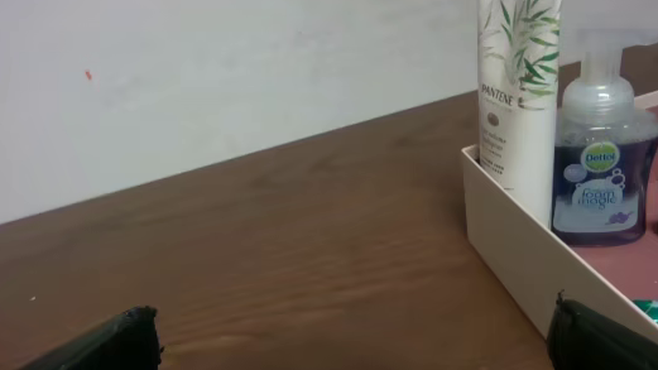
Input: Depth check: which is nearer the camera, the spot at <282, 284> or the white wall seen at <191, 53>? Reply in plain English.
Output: Between the white wall seen at <191, 53> and the spot at <282, 284>, the nearer to the camera turns out to be the spot at <282, 284>.
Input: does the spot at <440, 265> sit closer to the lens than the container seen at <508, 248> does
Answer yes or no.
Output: No
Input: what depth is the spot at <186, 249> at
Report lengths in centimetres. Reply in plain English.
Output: The distance from the camera to the spot at <186, 249> is 44.1 cm.
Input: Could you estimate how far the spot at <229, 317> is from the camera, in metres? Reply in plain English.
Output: The z-distance from the camera to the spot at <229, 317> is 0.344 m.
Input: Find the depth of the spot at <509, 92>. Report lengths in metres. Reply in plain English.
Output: The distance between the lens and the spot at <509, 92> is 0.238 m.
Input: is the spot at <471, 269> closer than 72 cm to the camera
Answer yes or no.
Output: Yes
